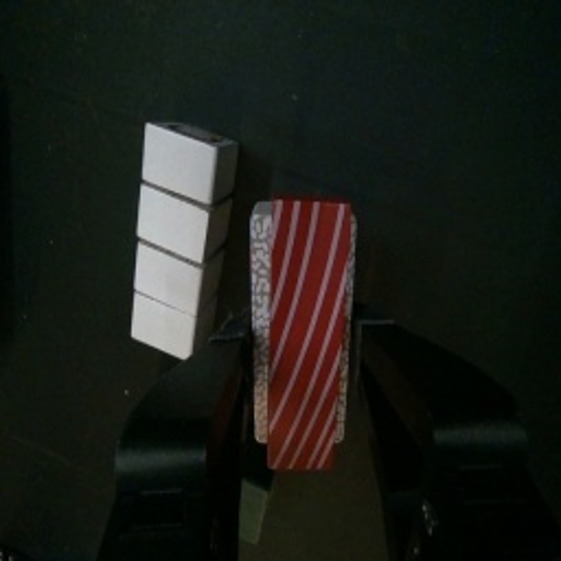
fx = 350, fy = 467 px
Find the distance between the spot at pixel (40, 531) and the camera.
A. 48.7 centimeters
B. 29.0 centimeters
B

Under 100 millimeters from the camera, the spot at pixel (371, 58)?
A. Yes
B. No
B

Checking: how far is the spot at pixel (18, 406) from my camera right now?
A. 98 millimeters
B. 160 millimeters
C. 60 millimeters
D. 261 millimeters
D

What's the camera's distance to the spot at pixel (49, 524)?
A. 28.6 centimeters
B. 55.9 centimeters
A

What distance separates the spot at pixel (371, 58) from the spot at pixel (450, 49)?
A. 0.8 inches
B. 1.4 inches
B

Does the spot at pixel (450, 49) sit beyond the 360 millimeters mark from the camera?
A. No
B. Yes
A

